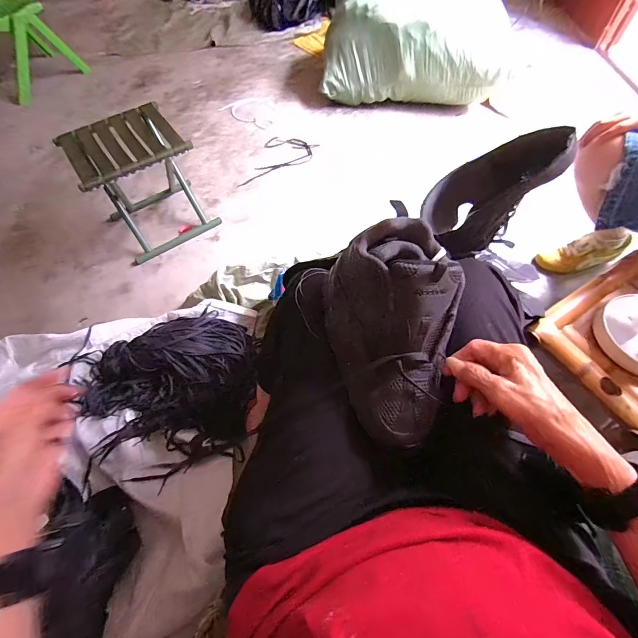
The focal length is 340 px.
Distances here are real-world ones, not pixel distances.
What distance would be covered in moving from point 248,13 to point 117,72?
86.4 cm

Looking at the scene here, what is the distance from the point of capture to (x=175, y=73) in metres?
1.738

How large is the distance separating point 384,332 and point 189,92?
1835mm

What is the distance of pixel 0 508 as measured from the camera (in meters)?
0.290

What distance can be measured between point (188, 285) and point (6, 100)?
1728mm

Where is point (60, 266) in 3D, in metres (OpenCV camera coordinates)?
(-0.926, -0.189, 1.223)

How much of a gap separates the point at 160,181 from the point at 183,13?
4.984 ft

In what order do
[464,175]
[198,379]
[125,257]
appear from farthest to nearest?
[125,257]
[198,379]
[464,175]

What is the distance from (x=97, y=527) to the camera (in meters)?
0.686

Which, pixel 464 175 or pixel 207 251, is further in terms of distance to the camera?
pixel 207 251

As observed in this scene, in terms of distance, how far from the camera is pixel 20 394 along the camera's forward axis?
1.101 feet

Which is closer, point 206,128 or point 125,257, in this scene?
point 125,257

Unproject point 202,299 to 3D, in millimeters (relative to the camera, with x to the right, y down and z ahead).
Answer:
(-319, -54, 938)

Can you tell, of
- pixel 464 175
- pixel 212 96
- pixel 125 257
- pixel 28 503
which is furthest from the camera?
pixel 212 96

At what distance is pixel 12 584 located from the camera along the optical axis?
28.9cm

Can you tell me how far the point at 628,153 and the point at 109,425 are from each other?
124.2 centimetres

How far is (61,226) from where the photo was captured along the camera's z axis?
1309 millimetres

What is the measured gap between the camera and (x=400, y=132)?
145.1 cm

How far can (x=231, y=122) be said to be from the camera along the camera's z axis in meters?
1.506

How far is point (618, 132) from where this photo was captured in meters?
0.671

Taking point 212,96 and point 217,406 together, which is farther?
point 212,96

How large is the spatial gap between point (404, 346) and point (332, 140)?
51.68 inches

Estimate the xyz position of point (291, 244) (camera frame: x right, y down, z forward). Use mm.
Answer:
(-86, -237, 1089)
